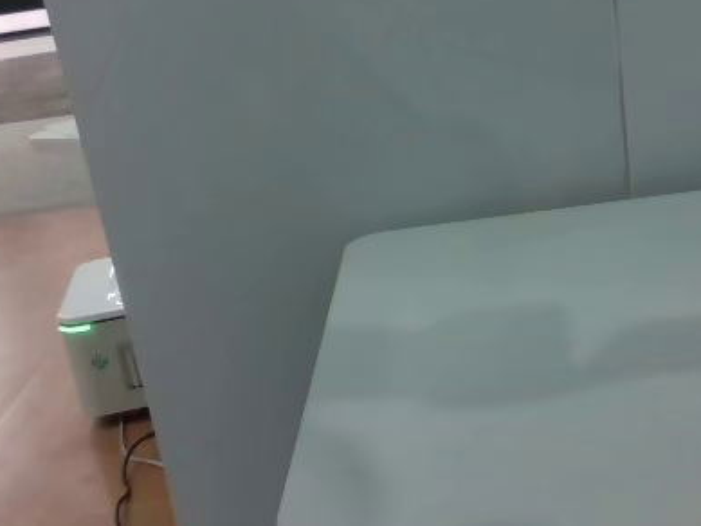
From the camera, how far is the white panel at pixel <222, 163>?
roughly 30.0 inches
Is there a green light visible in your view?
Yes, there is.
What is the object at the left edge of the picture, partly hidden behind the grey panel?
A white box-shaped device
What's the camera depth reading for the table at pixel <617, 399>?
roughly 19.9 inches
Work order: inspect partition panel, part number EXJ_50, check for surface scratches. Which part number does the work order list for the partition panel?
The work order lists part number EXJ_50.
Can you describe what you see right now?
A pale, round-cornered surface stands against a grey panel, and a white box-like device with a green light sits beyond the panel on the left.
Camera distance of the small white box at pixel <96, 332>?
roughly 81.8 inches
